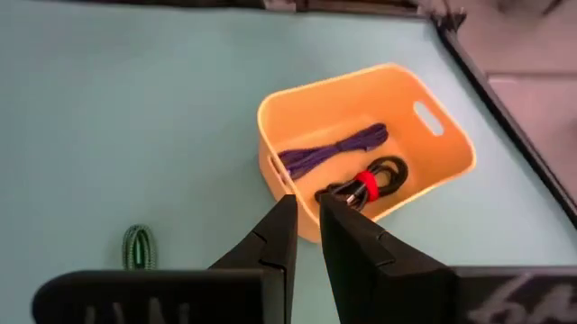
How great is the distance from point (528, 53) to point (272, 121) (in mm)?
2454

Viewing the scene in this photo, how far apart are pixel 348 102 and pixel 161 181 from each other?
8.69 inches

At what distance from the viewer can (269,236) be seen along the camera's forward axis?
0.072 m

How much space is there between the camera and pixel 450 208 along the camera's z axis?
0.329m

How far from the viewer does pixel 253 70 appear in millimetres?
349

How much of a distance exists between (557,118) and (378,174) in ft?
6.659

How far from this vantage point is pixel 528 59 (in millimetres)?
1912

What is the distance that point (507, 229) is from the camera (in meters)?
0.335

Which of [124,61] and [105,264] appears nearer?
[105,264]

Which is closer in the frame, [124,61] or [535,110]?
[124,61]

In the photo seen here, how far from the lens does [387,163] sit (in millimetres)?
336

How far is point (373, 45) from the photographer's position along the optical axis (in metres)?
0.429

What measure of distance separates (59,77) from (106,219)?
0.511 ft

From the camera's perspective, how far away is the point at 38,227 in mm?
223

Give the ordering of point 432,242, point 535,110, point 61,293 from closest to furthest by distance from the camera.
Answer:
1. point 61,293
2. point 432,242
3. point 535,110

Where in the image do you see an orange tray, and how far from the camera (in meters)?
(424,153), 0.339 meters

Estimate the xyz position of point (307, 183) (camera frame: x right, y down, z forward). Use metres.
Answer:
(0.021, 0.025, 0.298)

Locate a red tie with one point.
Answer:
[367,181]

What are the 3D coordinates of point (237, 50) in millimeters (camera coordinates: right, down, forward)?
(-61, -133, 356)
